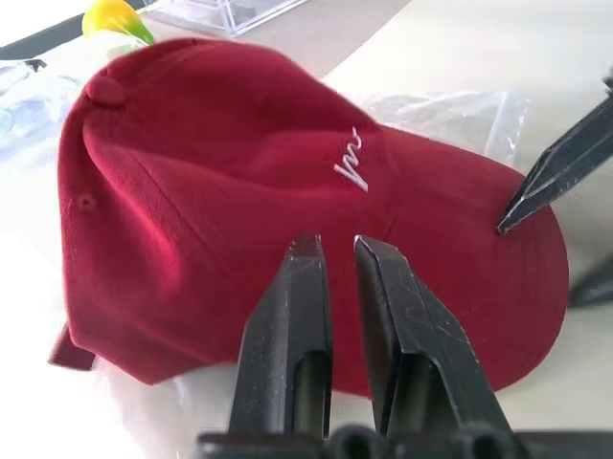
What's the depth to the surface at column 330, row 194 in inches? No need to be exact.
~6 inches

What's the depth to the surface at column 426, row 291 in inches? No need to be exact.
~3 inches

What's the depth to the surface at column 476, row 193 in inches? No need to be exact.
~7 inches

